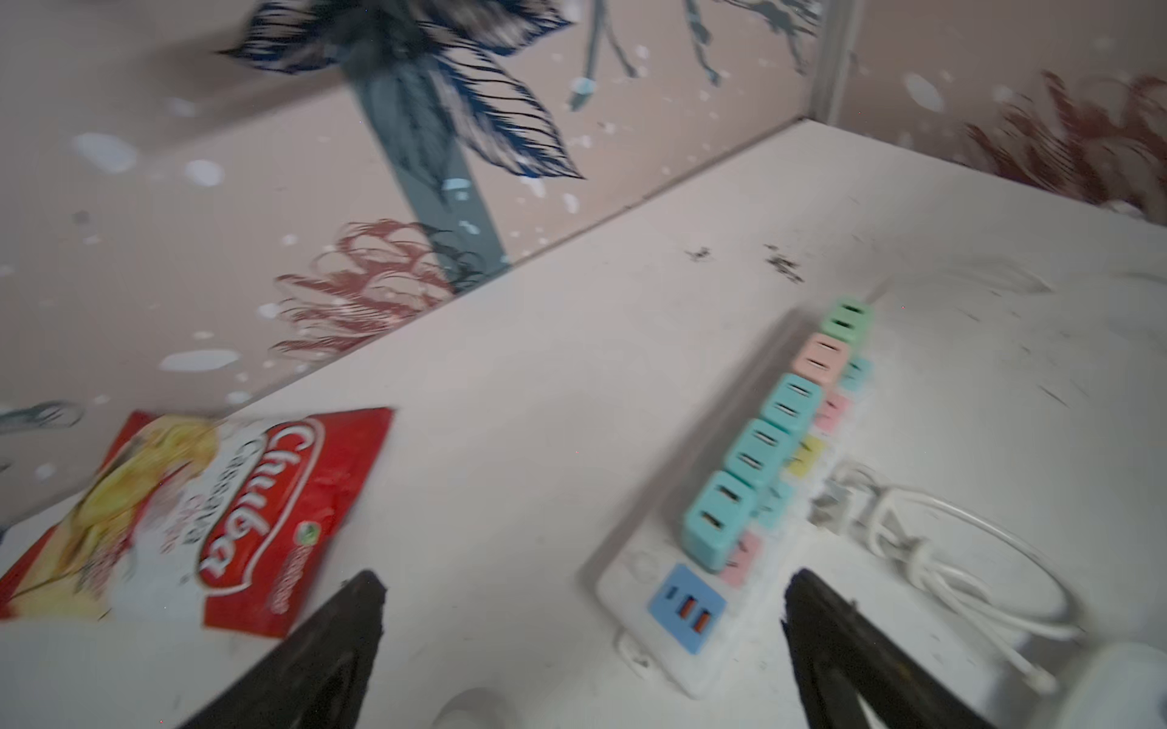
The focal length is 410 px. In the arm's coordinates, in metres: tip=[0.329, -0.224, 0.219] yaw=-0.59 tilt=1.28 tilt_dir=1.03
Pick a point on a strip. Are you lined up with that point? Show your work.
Strip: pixel (757, 492)
Going straight down, the gripper lands at: (634, 722)
Offset right in the picture ≈ 0.084 m
Offset up in the picture ≈ 0.084 m
Picture right, in the arm's axes = (cos(yaw), sin(yaw)) = (cos(-0.59), sin(-0.59)) = (0.831, -0.556)
Picture up, in the arm's axes = (-sin(yaw), cos(yaw)) = (0.556, 0.831)
Move = offset right * picture right + offset up * picture up = 0.084 * (0.831, -0.556) + 0.084 * (0.556, 0.831) = (0.117, 0.023) m
New position = tip + move = (0.329, -0.224) + (0.117, 0.023) = (0.446, -0.201) m
Distance to move = sqrt(0.117^2 + 0.023^2) = 0.119 m
Lined up (within 0.02 m)? 0.119 >= 0.02, so no
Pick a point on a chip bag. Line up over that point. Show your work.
Chip bag: pixel (240, 517)
Going straight down, the gripper lands at: (634, 722)
Offset right in the picture ≈ -0.296 m
Offset up in the picture ≈ 0.120 m
Picture right, in the arm's axes = (cos(yaw), sin(yaw)) = (cos(-0.59), sin(-0.59)) = (0.831, -0.556)
Picture up, in the arm's axes = (-sin(yaw), cos(yaw)) = (0.556, 0.831)
Move = offset right * picture right + offset up * picture up = -0.296 * (0.831, -0.556) + 0.120 * (0.556, 0.831) = (-0.179, 0.264) m
New position = tip + move = (0.329, -0.224) + (-0.179, 0.264) = (0.150, 0.040) m
Distance to move = sqrt((-0.179)^2 + 0.264^2) = 0.319 m
Lined up before the move (within 0.02 m)? 0.319 >= 0.02, so no
